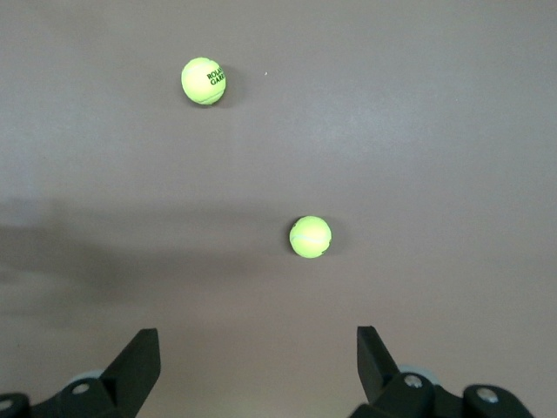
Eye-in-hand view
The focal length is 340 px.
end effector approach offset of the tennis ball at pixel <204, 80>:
0.363 m.
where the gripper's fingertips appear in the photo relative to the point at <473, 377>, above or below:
Above.
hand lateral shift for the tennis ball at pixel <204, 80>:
0.100 m to the left.
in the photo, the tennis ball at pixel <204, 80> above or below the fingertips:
Above.
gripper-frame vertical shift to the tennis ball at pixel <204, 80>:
0.212 m up.
